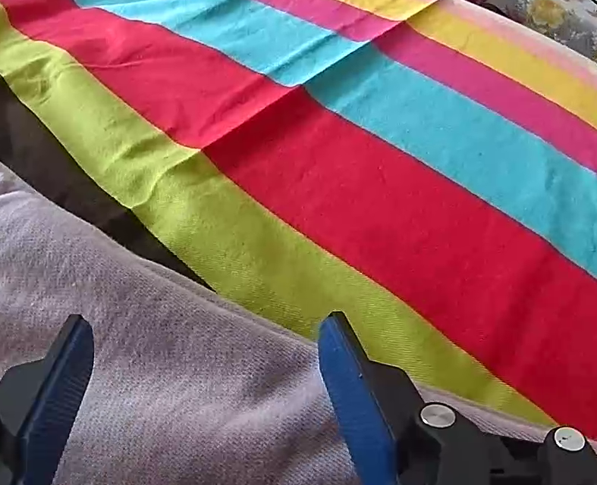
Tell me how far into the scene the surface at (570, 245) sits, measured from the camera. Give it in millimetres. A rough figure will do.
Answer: That's 184 millimetres.
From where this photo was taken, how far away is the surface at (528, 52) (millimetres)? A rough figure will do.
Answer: About 272 millimetres from the camera.
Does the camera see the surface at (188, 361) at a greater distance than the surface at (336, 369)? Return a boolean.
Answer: true
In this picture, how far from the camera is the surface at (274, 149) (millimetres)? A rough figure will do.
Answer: That's 209 millimetres.
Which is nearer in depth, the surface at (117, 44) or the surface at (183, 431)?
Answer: Looks like the surface at (183, 431).
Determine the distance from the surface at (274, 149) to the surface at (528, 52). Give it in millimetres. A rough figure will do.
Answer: Straight line: 201 millimetres.
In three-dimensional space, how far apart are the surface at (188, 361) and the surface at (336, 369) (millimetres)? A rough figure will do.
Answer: roughly 49 millimetres
